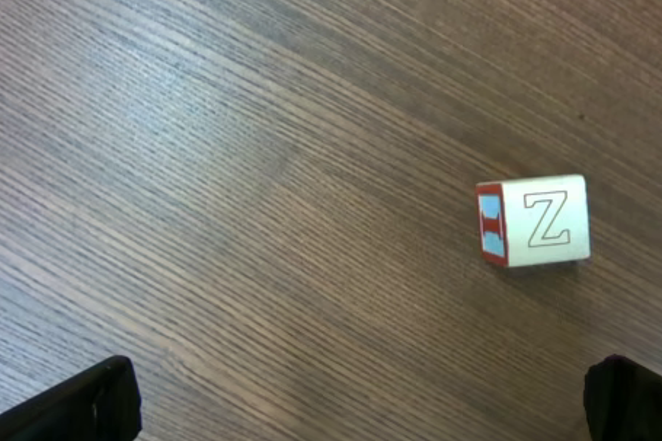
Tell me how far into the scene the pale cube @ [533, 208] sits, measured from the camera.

It's about 6.4 inches away.

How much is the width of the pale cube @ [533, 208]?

About 1.5 inches, judging by the image.

